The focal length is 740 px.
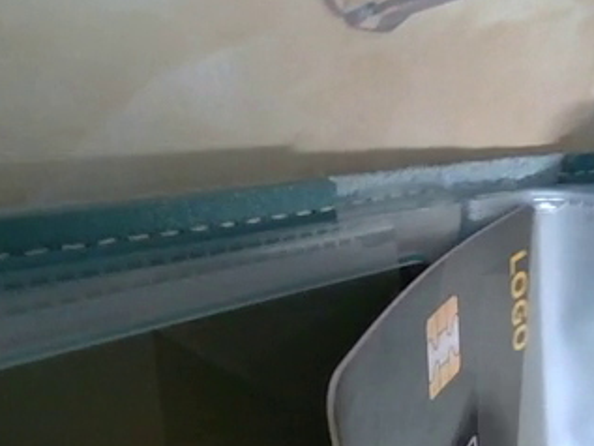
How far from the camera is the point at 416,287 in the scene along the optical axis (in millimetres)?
84

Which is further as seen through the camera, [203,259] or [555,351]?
[555,351]

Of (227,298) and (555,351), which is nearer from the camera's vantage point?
(227,298)

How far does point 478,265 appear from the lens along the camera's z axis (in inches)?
3.70

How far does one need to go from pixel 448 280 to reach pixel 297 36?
3.3 cm

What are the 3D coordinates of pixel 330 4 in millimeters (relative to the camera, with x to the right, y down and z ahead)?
(4, -24, 84)

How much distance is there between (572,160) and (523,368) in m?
0.03

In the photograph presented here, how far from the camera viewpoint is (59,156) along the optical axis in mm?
72

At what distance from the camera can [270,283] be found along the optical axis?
0.268ft

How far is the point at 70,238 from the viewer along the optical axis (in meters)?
0.07

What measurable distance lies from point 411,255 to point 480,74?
2.6cm

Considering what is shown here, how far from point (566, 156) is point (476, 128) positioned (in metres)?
0.02

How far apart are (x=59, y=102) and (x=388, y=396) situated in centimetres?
4.5

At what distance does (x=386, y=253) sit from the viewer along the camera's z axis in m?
0.09

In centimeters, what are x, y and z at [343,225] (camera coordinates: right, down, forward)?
(0.6, 0.0, 8.7)

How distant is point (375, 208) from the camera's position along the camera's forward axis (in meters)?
0.09

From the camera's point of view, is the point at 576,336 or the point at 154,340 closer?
the point at 154,340

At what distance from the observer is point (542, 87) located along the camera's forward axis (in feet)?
0.34

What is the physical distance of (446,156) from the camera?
0.10 meters

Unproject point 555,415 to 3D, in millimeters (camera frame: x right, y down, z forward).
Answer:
(43, 32, 115)
